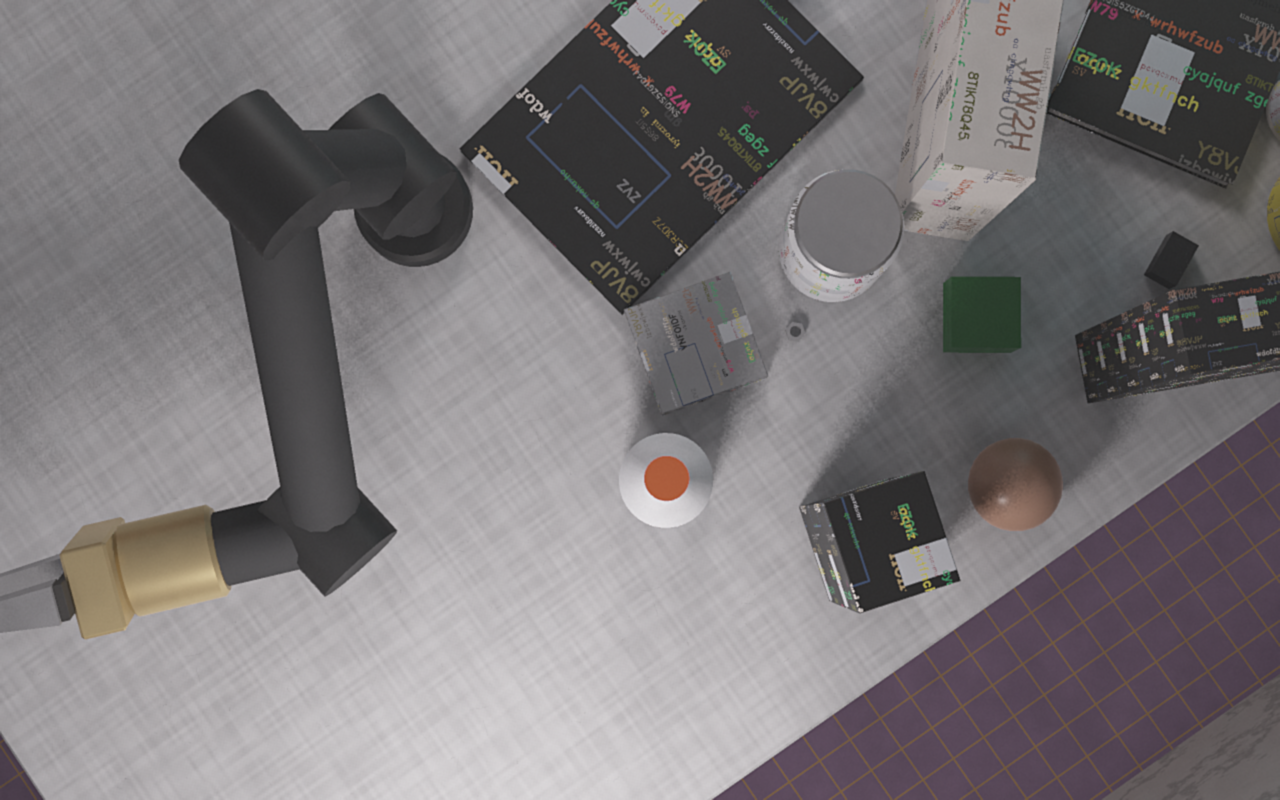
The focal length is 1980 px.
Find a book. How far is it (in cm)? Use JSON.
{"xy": [657, 129], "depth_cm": 145.3}
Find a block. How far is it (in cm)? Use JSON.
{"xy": [981, 314], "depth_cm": 141.2}
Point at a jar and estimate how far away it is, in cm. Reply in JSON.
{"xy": [841, 235], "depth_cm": 132.8}
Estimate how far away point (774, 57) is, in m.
1.46
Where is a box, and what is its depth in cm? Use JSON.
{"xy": [696, 343], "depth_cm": 142.6}
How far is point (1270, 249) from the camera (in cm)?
145.6
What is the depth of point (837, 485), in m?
1.45
